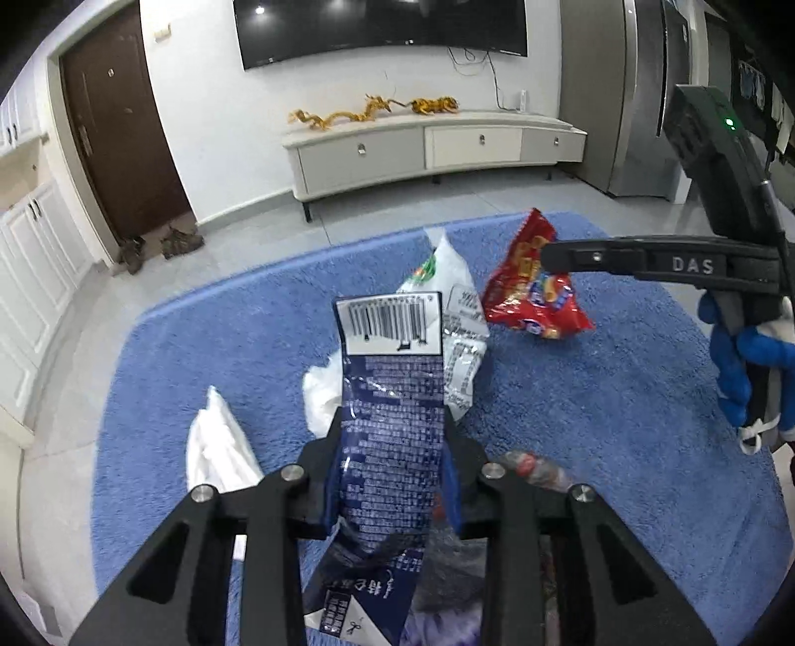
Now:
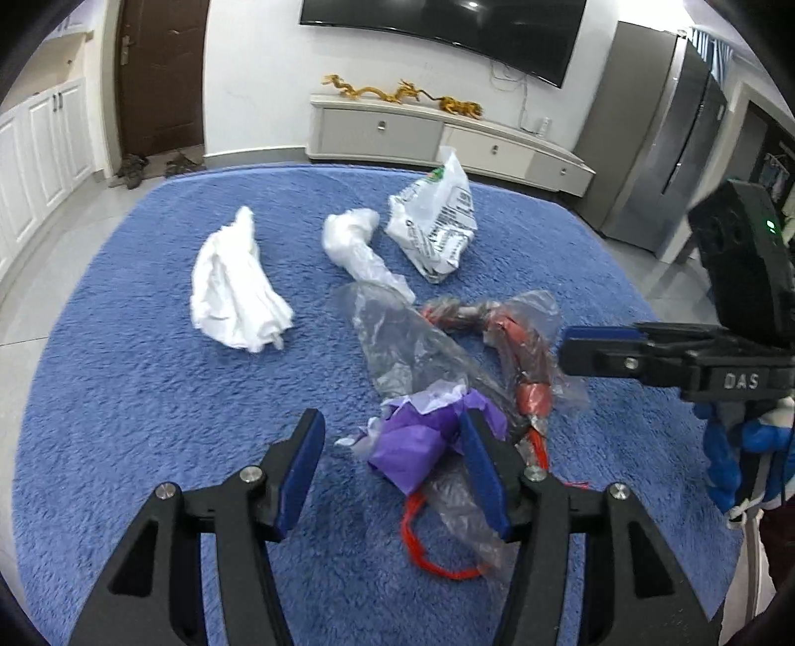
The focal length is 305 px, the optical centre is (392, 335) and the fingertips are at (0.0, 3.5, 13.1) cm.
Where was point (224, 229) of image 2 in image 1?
[202, 413]
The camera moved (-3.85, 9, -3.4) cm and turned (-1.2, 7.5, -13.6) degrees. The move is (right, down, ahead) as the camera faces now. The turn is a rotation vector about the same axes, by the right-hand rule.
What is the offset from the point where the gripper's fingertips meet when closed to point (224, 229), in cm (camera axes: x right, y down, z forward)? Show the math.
In image 1: (202, 413)
Lens distortion: too large to triangulate
Depth by eye ≈ 18.5 cm
Right of the camera ≈ -12.0 cm
Down from the camera ≈ -7.6 cm
From the fingertips = (right, down, depth) - fingertips = (-12.0, -7.6, 18.5) - (0.0, 3.5, 13.1) = (-12.0, -11.1, 5.4) cm
Between the fingers? no
